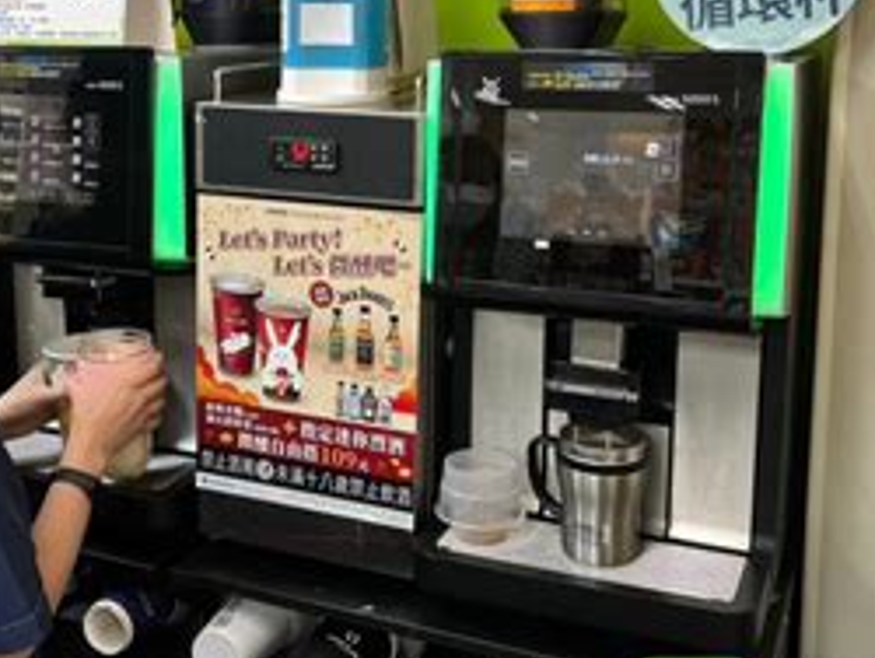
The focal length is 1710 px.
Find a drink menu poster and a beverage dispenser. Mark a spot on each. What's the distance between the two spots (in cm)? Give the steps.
Drink menu poster: at (309, 355), depth ≈ 188.3 cm
Beverage dispenser: at (621, 334), depth ≈ 184.9 cm
Difference across the image ≈ 33.8 cm
Depth difference = 188.3 - 184.9 = 3.4 cm
Straight-line distance = √(difference across the image² + depth difference²) = √(33.8² + 3.4²) = 34.0 cm
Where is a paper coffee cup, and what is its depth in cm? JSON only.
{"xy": [243, 638], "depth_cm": 190.1}
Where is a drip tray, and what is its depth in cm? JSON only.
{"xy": [610, 593], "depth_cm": 173.5}
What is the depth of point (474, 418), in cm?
193.9
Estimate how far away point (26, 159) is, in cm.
206.3
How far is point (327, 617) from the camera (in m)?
1.866
